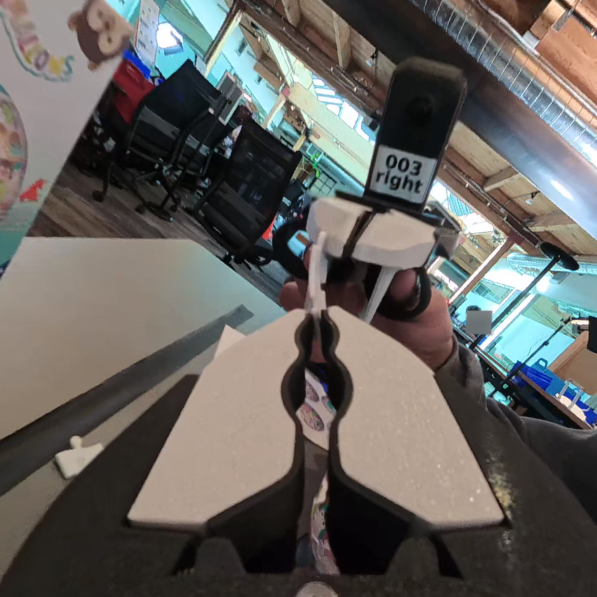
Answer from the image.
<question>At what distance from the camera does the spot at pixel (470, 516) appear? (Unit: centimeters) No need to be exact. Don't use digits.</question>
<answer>six centimetres</answer>
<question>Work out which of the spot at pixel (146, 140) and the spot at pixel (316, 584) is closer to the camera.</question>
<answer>the spot at pixel (316, 584)</answer>
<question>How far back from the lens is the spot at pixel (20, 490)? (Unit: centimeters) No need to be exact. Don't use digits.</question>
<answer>seventeen centimetres</answer>
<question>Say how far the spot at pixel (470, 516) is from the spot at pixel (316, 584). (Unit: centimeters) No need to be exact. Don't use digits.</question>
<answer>three centimetres</answer>
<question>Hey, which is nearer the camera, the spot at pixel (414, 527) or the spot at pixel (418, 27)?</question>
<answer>the spot at pixel (414, 527)</answer>
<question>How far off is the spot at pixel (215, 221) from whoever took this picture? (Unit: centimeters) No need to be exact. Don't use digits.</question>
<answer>two hundred thirty-seven centimetres</answer>
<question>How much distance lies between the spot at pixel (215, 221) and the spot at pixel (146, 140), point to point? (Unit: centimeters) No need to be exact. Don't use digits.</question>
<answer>eighty-seven centimetres</answer>
